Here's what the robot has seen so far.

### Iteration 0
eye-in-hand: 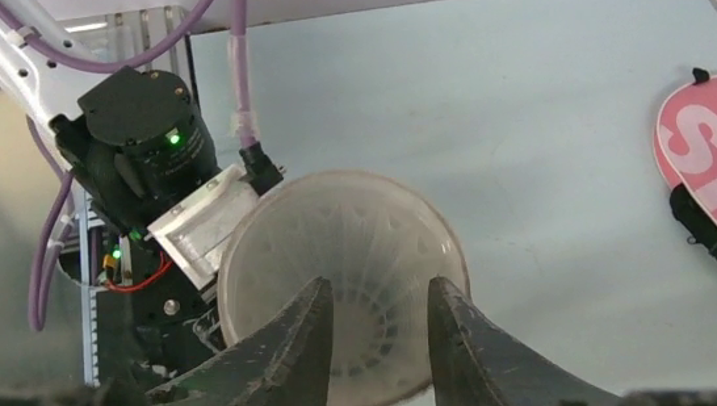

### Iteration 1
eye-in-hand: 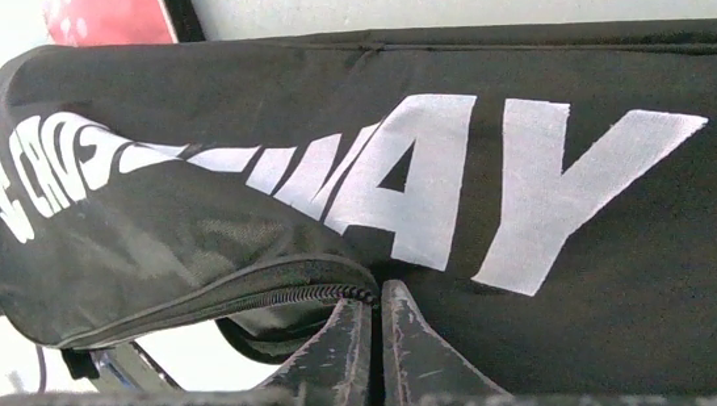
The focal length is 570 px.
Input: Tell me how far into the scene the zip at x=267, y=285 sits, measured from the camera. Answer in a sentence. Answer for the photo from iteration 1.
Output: In camera coordinates, the zip at x=267, y=285 has a depth of 7.7 inches.
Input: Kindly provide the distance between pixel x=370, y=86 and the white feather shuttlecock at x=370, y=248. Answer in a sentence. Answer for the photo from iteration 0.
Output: The real-world distance between pixel x=370, y=86 and the white feather shuttlecock at x=370, y=248 is approximately 21.4 inches.
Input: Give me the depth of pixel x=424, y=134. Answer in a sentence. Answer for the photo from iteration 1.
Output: Seen from the camera, pixel x=424, y=134 lies at a depth of 8.8 inches.
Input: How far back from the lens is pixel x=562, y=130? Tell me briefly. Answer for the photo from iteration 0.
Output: Pixel x=562, y=130 is at a depth of 26.1 inches.
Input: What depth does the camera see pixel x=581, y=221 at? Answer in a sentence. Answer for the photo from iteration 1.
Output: Relative to the camera, pixel x=581, y=221 sits at a depth of 7.9 inches.
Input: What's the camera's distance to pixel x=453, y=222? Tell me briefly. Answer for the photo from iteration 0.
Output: Pixel x=453, y=222 sits 23.6 inches from the camera.
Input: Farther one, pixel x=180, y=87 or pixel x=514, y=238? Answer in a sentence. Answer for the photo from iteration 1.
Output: Of pixel x=180, y=87 and pixel x=514, y=238, the one sitting further away is pixel x=180, y=87.
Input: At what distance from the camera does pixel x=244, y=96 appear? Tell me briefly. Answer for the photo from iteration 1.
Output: The camera depth at pixel x=244, y=96 is 10.3 inches.
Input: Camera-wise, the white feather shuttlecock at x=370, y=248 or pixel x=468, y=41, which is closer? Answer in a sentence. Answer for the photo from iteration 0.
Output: Measured from the camera, the closer of the white feather shuttlecock at x=370, y=248 and pixel x=468, y=41 is the white feather shuttlecock at x=370, y=248.
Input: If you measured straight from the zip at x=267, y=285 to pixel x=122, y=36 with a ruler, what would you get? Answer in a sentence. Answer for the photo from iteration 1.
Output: The segment joining the zip at x=267, y=285 and pixel x=122, y=36 has a length of 9.5 inches.
